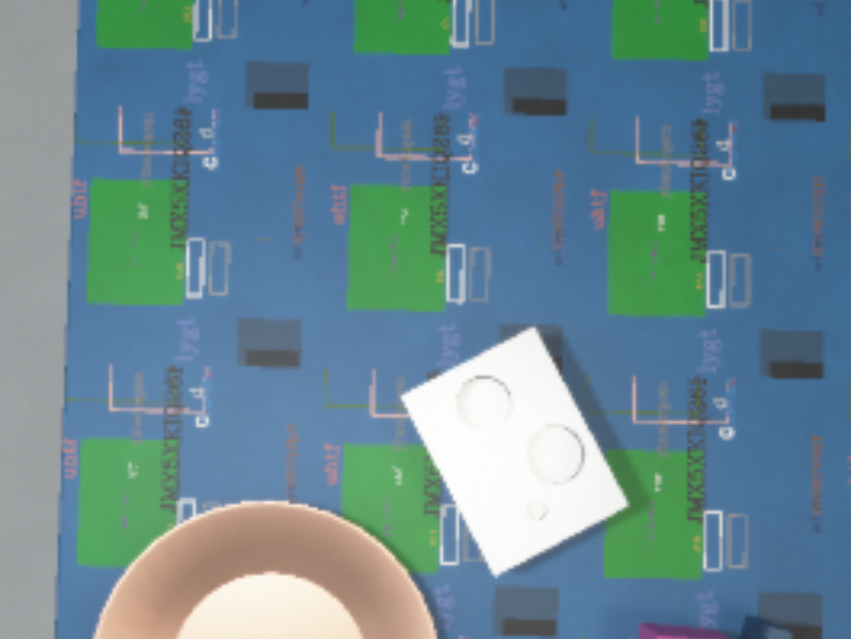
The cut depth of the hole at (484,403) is 25 mm.
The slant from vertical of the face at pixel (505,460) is 90 degrees.
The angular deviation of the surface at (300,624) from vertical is 90 degrees.
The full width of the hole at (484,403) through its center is 38 mm.
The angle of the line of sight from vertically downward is 8 degrees.
